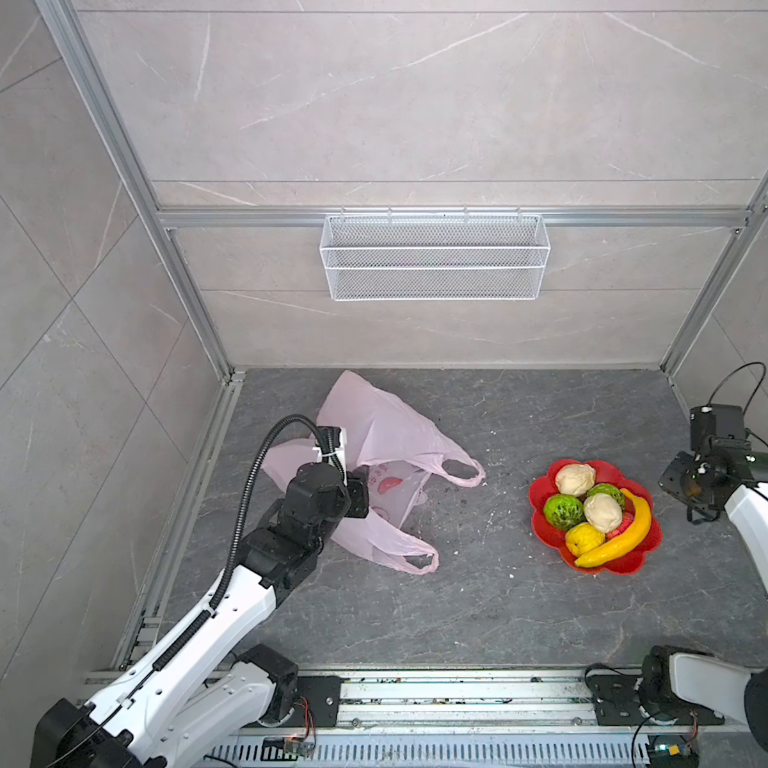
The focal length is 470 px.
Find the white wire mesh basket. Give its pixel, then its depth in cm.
(366, 264), 95.5 cm
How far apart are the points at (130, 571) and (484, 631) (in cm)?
67.9
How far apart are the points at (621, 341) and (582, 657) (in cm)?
76.5
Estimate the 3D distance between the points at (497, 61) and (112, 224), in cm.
71.5
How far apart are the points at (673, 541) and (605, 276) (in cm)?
58.8
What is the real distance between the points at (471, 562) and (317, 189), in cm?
78.3
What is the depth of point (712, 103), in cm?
80.0
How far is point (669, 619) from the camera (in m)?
0.836
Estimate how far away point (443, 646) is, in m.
0.807
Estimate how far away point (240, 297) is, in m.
1.101
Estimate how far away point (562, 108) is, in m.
0.802
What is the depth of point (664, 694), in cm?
65.9
